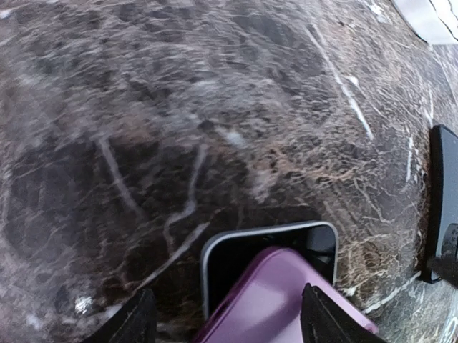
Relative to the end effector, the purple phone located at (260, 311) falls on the right.
